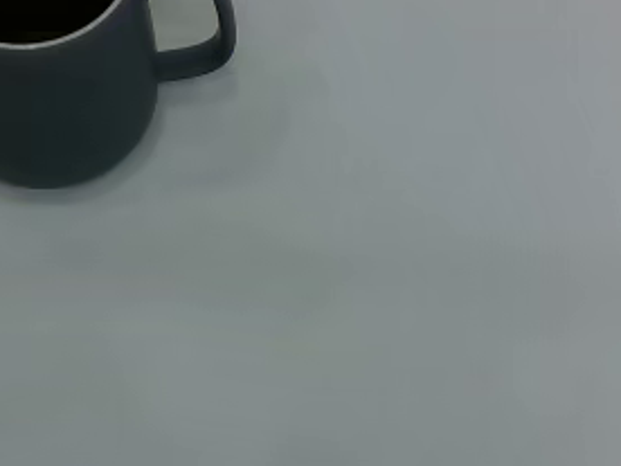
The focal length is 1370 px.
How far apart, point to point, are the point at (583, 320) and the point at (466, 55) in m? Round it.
0.14 metres
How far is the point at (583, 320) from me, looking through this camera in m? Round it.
0.56 metres
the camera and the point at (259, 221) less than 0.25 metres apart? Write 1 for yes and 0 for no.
0
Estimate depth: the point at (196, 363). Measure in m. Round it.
0.53 metres
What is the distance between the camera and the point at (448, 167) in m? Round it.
0.59 metres
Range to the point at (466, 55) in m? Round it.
0.63 metres
